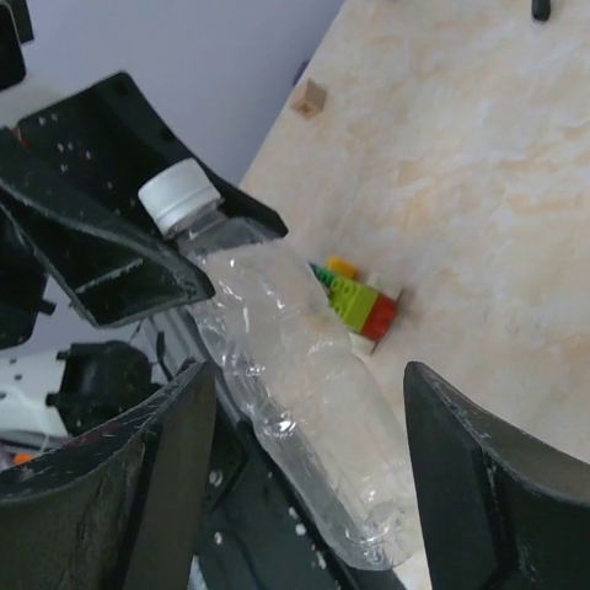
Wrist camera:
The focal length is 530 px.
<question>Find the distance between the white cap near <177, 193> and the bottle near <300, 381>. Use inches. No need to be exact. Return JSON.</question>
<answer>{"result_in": 4}</answer>
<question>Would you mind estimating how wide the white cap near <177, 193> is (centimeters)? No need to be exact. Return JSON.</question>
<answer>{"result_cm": 3}</answer>
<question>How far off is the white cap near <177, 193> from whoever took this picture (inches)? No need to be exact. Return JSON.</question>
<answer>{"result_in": 9}</answer>
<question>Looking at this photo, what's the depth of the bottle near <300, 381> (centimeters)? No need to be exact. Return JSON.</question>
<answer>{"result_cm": 22}</answer>
